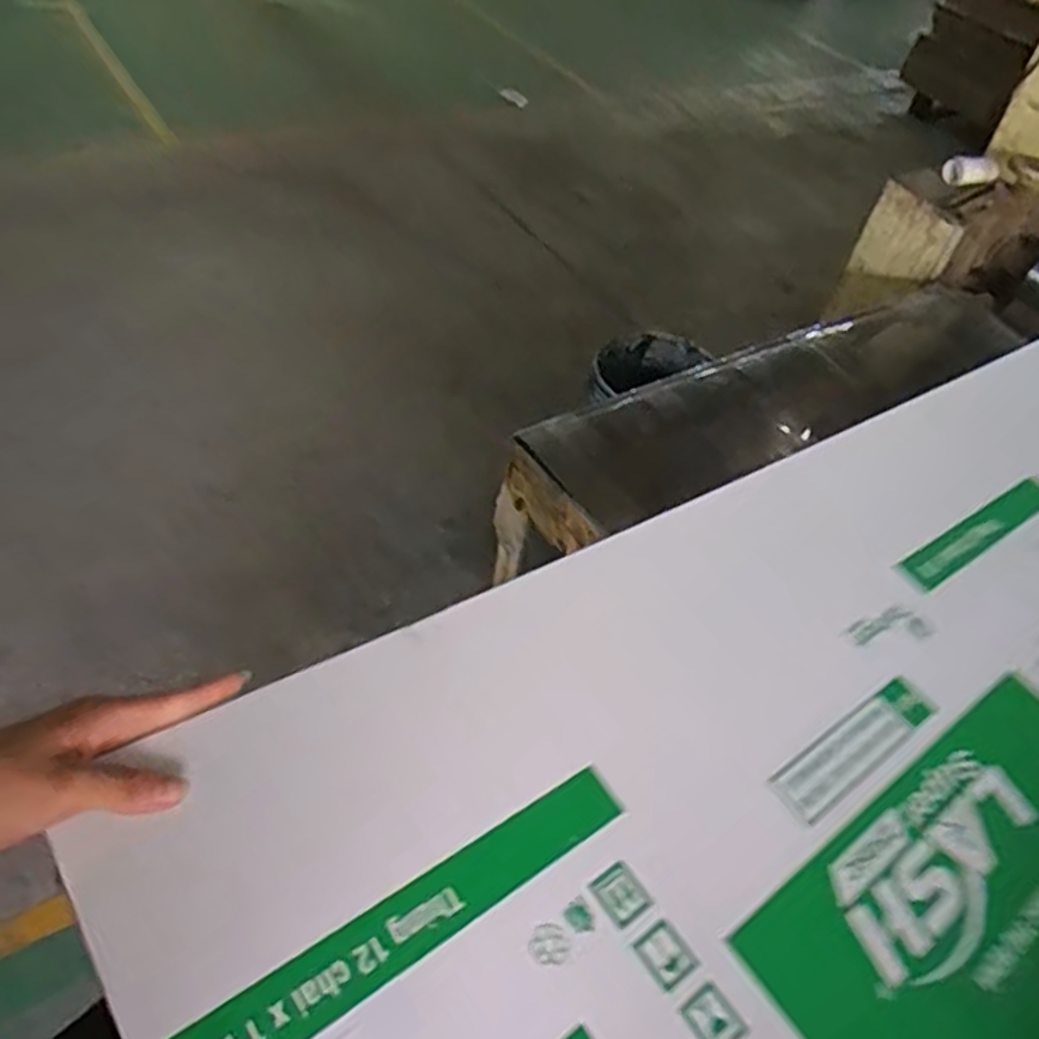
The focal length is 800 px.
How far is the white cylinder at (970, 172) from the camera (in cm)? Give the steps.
Edge pixels: (940, 173), (999, 167)
Physical size ≈ 10.3 cm
Apparent size = sqrt((999 - 940)^2 + (173 - 167)^2) = 59 px
Distance from the camera = focal length * physical size / apparent size = 800 * 10.3 / 59 = 139.7 cm
